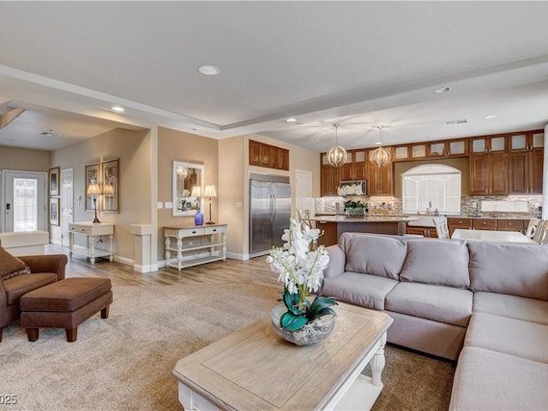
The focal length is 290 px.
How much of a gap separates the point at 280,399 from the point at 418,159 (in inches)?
286

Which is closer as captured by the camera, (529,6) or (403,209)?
(529,6)

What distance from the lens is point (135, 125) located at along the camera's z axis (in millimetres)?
4846

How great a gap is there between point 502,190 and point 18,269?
8309 millimetres

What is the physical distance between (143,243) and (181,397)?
161 inches

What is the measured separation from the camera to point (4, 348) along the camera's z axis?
2.37 metres

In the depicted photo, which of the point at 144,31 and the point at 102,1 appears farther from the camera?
the point at 144,31

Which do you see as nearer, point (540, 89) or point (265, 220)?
point (540, 89)

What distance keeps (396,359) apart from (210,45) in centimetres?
309

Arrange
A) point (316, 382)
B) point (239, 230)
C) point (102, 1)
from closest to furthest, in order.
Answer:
point (316, 382) → point (102, 1) → point (239, 230)

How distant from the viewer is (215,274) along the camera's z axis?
487cm

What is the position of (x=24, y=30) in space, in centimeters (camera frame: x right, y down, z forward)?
(-203, -142, 230)

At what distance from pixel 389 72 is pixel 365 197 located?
5267 mm

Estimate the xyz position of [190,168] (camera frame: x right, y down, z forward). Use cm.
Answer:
(-168, -73, 572)

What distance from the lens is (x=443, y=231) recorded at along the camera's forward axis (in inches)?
182

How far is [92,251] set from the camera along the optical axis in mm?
5496

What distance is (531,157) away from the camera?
5.94 meters

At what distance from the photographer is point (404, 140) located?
6867 millimetres

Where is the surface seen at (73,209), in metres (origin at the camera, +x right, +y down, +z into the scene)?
(-5.02, 0.10, 7.10)

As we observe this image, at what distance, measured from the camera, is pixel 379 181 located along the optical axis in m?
7.72

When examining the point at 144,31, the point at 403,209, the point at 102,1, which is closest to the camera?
the point at 102,1

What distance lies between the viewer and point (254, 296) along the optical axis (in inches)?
146

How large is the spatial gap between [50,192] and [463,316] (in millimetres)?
9967
